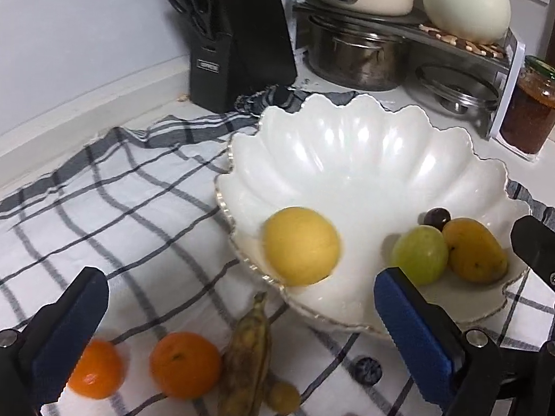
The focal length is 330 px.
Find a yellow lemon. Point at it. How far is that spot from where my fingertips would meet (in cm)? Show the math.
Where the fingertips would meet: pixel (240, 262), depth: about 13.1 cm
Yellow lemon: pixel (300, 244), depth: about 21.6 cm
Forward = object depth - fingertip depth = 21.6 - 13.1 = 8.5 cm
Right of the fingertips: about 4.1 cm
Down from the fingertips: about 1.1 cm
Total distance = sqrt(forward^2 + right^2 + down^2) = sqrt(8.5^2 + 4.1^2 + 1.1^2) = 9.5 cm
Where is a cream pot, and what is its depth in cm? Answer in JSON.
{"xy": [466, 0], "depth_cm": 34.8}
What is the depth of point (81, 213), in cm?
32.1
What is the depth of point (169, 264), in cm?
27.5
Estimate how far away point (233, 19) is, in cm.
37.7
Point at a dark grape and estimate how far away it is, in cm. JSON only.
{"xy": [436, 216], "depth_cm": 26.7}
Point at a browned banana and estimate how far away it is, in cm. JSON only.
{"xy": [245, 368], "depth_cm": 18.2}
